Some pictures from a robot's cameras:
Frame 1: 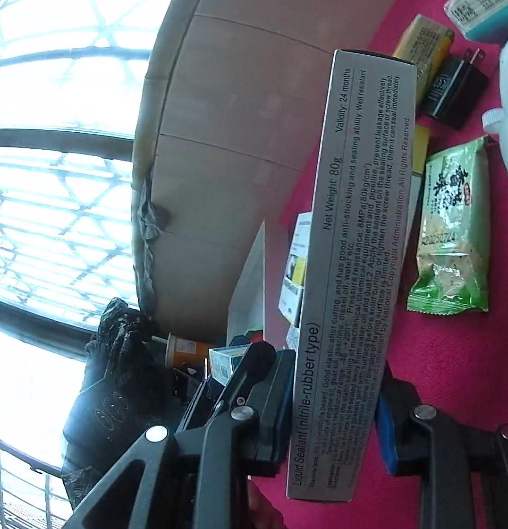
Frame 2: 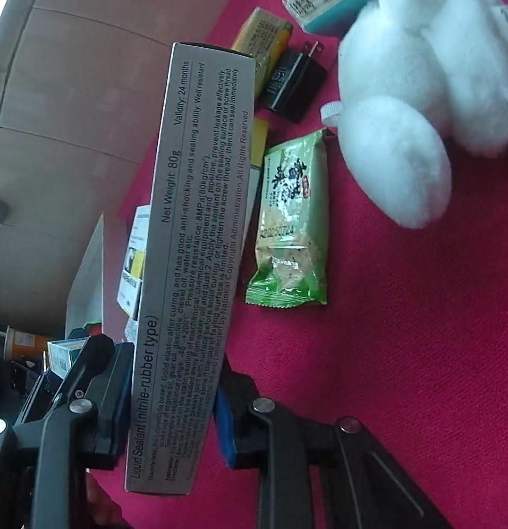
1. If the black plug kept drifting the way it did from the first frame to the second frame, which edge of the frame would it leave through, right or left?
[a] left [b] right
[a]
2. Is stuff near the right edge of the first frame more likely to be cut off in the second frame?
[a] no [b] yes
[a]
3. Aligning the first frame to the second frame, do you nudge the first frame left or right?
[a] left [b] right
[a]
